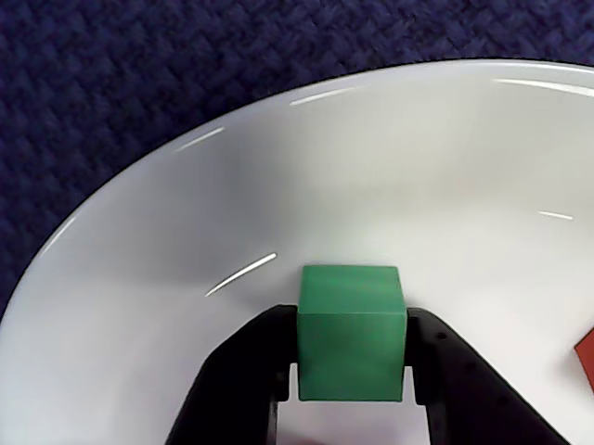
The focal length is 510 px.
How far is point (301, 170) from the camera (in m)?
0.100
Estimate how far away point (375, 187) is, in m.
0.102
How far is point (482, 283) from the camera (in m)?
0.109
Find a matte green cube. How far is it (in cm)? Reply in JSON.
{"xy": [351, 315], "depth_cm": 9.5}
